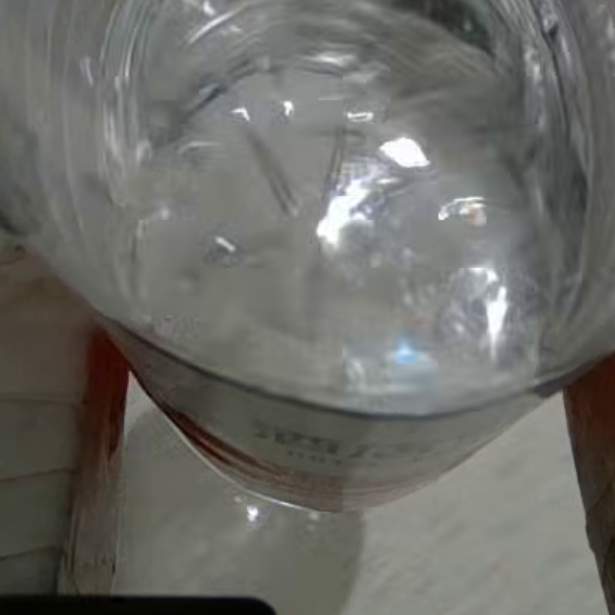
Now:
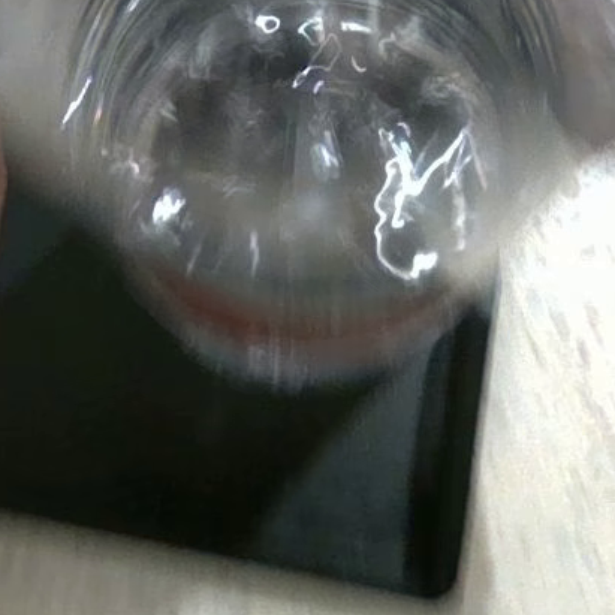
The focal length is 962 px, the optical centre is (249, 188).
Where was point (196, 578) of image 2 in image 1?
out of view
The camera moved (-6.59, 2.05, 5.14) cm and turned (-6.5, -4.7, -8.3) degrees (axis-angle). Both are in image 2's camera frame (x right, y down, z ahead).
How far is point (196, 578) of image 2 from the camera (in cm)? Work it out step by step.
Same point in image 1: out of view, so can't triangulate
Estimated depth ≈ 17.9 cm
